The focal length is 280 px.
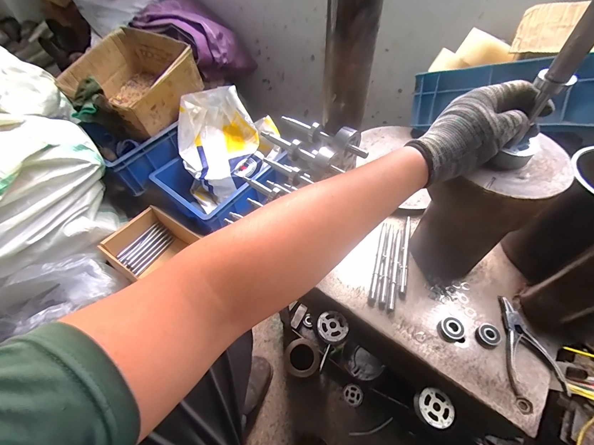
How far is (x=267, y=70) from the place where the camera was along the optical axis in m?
1.246

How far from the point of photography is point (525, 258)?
1.577 ft

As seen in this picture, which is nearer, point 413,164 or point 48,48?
point 413,164

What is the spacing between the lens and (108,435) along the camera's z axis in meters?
0.170

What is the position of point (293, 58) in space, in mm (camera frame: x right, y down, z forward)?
(-14, -678, 1175)

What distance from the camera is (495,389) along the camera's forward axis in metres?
0.397

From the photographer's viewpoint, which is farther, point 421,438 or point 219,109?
point 219,109

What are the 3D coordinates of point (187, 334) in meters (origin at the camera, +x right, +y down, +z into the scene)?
(-0.078, 0.079, 0.201)

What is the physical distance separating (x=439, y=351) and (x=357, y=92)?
39.9 centimetres

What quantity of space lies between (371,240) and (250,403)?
52.2 cm

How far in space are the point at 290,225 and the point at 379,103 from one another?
0.953 meters

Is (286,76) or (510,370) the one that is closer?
(510,370)

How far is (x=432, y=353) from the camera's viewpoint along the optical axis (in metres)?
0.427

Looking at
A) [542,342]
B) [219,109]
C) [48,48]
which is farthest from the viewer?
[48,48]

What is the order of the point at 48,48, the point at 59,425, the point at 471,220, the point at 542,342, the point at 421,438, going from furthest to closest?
the point at 48,48 → the point at 421,438 → the point at 542,342 → the point at 471,220 → the point at 59,425

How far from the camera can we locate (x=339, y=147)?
0.411m

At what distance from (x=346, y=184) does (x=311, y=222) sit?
0.189 ft

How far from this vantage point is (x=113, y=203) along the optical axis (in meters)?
1.003

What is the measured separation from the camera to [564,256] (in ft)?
1.364

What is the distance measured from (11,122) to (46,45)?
2.345ft

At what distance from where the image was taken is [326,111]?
0.435 metres

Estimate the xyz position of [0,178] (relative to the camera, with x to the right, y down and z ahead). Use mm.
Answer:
(-647, -95, 622)

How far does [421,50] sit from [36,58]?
142.5 centimetres
